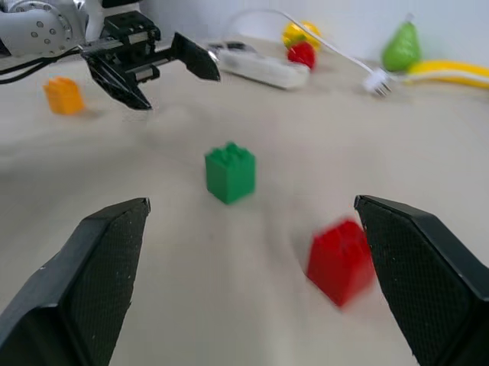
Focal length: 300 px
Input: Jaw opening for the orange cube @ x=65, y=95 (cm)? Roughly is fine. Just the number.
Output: 5
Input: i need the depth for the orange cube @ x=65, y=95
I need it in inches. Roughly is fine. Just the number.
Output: 16
